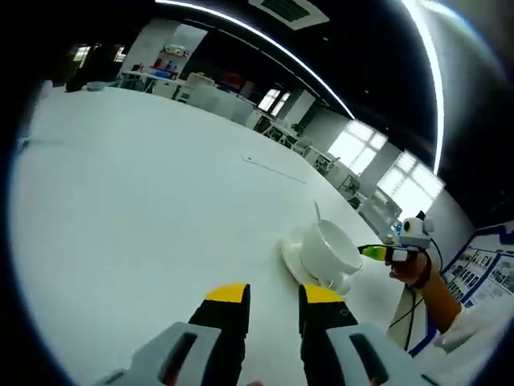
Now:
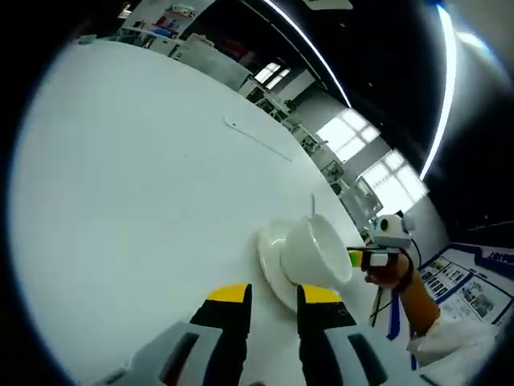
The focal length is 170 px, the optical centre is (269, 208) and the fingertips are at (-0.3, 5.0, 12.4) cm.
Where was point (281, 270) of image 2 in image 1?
[303, 268]
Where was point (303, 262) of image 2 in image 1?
[319, 259]
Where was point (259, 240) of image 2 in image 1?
[283, 247]
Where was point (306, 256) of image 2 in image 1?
[320, 254]
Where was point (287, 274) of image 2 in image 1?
[308, 271]
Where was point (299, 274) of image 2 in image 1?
[319, 270]
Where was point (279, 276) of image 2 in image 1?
[301, 271]
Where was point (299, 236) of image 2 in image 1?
[310, 237]
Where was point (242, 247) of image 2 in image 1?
[269, 252]
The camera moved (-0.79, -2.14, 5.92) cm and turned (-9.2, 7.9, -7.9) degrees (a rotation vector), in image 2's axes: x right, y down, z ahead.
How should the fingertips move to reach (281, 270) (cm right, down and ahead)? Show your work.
Match in image 1: (303, 268)
Lens distortion: small
Without the rotation = (303, 268) rotated by (9.2, -7.9, 7.9) degrees = (272, 240)
Disparity in y = 240 − 270 = -30 px
Pixels from centre = 240 − 208 = 32 px
Depth = (focal length × move down − pixels from centre × move ahead) / disparity = (170 × (-2.14) − 32 × 5.92) / (-30) = (-363.8 − 189.44) / (-30) = -553.24 / (-30) = 18.4 cm
Right of the camera ≈ 1.3 cm
Down from the camera ≈ 7.0 cm
From the fingertips = (right, down, depth) − fingertips = (1.3, 7.0, 18.4) − (-0.3, 5.0, 12.4) = (1.6, 2.0, 6.0) cm
Is that point where the fingertips would close? no
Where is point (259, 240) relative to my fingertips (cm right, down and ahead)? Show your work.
Match in image 1: (283, 247)
Lens distortion: small
Without the rotation = (283, 247) rotated by (9.2, -7.9, 7.9) degrees = (256, 219)
Disparity in y = 219 − 240 = -21 px
Pixels from centre = 219 − 208 = 11 px
Depth = (focal length × move down − pixels from centre × move ahead) / disparity = (170 × (-2.14) − 11 × 5.92) / (-21) = (-363.8 − 65.12) / (-21) = -428.92 / (-21) = 20.4 cm
Right of the camera = (x − centre x) × depth / focal length = (259 − 269) × 20.4 / 170 = -1.2 cm
Down from the camera = (y − centre y) × depth / focal length = (240 − 208) × 20.4 / 170 = 3.8 cm
From the fingertips = (right, down, depth) − fingertips = (-1.2, 3.8, 20.4) − (-0.3, 5.0, 12.4) = (-0.9, -1.2, 8.0) cm
Is that point where the fingertips would close? no
